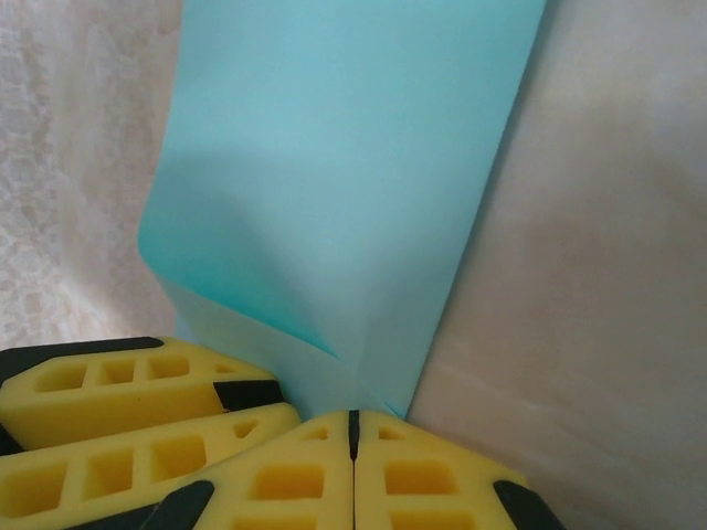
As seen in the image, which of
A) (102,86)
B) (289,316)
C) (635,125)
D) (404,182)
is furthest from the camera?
(102,86)

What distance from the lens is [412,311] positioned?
0.084 meters

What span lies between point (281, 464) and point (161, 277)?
0.317 ft

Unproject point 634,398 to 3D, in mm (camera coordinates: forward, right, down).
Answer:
(61, 40, 18)

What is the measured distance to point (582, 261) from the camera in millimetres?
63

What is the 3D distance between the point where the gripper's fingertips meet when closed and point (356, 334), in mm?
21

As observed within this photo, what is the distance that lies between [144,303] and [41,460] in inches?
3.94

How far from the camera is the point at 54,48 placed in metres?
0.208

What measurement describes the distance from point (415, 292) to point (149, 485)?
0.059 meters

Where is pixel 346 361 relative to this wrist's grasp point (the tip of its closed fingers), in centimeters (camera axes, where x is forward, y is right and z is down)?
(0.4, -0.2, -1.5)

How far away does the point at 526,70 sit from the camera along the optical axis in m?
0.065

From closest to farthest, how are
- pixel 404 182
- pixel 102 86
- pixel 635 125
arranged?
pixel 635 125, pixel 404 182, pixel 102 86

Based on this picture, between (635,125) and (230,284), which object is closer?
(635,125)

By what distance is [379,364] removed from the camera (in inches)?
3.60

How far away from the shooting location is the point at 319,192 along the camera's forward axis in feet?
0.317

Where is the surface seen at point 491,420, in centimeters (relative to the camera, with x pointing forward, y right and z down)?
(7.6, 2.4, 2.6)

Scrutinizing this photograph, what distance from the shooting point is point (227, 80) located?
114 mm

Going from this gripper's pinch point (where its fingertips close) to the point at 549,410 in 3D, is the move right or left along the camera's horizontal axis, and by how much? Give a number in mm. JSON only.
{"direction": "right", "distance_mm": 31}

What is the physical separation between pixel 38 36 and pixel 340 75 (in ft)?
0.738

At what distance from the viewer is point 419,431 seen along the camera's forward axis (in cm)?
7.9

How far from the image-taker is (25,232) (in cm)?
29.3

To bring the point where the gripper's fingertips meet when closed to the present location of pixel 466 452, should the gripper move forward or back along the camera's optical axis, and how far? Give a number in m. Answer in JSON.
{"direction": "back", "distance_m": 0.022}

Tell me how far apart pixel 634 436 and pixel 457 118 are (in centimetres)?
5.6

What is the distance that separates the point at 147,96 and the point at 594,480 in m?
0.165

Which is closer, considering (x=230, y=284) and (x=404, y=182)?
(x=404, y=182)

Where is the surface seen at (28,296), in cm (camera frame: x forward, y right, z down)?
(31.4, -23.8, 1.9)

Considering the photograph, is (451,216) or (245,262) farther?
(245,262)
